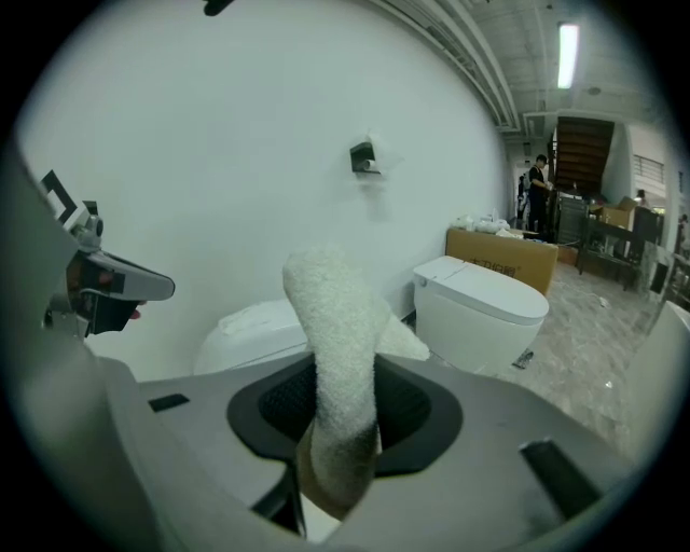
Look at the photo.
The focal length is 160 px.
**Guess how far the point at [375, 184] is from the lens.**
The depth of the point at [375, 184] is 0.72 m.

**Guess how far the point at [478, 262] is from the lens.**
The depth of the point at [478, 262] is 1.01 m.

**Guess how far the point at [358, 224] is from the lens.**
The depth of the point at [358, 224] is 0.72 m.

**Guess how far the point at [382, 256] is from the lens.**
The depth of the point at [382, 256] is 0.85 m.

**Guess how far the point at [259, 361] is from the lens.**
The depth of the point at [259, 361] is 0.29 m.

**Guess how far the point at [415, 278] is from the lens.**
The depth of the point at [415, 278] is 0.87 m.

